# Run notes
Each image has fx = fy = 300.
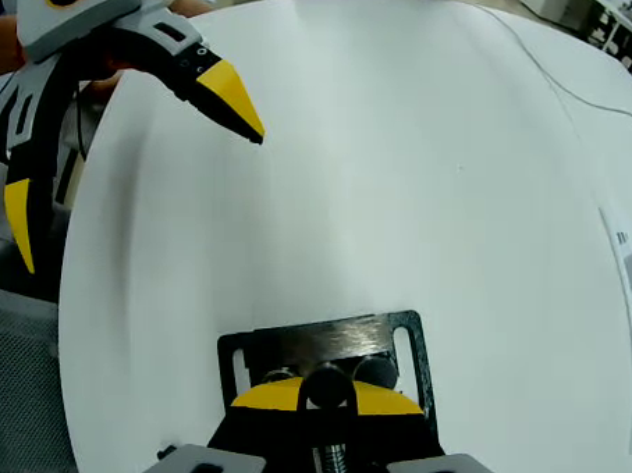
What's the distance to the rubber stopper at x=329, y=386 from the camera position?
11.7 centimeters.
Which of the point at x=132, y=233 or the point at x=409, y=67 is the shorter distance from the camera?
The point at x=132, y=233.
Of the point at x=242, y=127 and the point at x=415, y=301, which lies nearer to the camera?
The point at x=242, y=127.
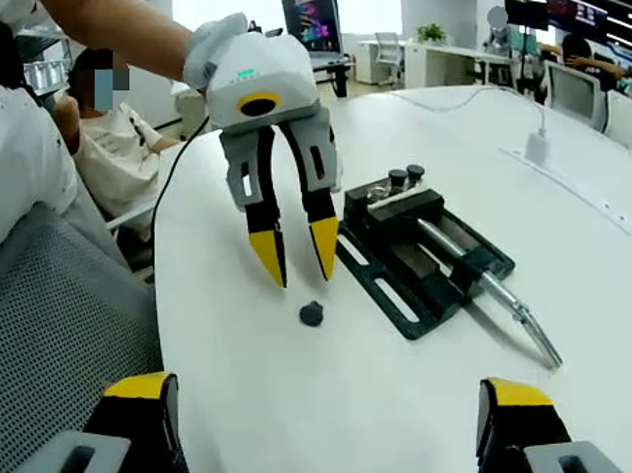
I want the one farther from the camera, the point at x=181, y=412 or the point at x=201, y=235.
The point at x=201, y=235.
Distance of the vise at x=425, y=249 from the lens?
25.5 centimeters.
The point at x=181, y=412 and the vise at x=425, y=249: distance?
24.4 centimeters.
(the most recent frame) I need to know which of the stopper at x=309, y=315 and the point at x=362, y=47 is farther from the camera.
The point at x=362, y=47.
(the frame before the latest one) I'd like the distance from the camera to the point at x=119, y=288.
20.9 centimeters.
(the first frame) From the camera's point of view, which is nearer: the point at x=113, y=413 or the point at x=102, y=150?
The point at x=113, y=413.
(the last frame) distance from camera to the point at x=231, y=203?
38.3 centimeters.
